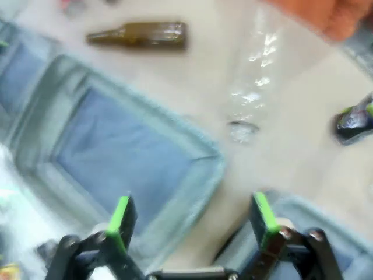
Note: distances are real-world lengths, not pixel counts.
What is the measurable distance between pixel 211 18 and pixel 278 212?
1.200ft

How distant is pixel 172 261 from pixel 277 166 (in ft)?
0.743

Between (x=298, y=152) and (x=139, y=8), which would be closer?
(x=298, y=152)

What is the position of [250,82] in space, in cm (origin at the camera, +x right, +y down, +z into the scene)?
(10.6, -10.4, 33.6)

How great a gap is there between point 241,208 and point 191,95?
199 mm

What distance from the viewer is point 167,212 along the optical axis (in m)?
0.309

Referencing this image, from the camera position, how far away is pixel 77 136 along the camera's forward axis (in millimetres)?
349

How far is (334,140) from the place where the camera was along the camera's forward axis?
30.6 cm

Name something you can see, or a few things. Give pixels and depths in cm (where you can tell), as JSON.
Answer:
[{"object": "dark can", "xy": [352, 121], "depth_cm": 25.0}, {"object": "clear bottle", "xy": [250, 87]}]

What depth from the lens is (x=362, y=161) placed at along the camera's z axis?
0.966ft

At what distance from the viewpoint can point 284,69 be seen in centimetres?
33.5

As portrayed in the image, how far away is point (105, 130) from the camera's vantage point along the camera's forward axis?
0.347m

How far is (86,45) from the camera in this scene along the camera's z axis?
1.253 ft

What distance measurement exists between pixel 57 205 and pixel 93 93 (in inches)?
8.10

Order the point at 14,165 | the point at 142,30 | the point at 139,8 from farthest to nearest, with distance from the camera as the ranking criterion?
1. the point at 139,8
2. the point at 142,30
3. the point at 14,165

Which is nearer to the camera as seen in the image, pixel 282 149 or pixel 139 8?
pixel 282 149

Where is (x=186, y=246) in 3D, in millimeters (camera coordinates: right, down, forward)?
(0, 162, 310)

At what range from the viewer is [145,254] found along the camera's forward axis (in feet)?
0.916
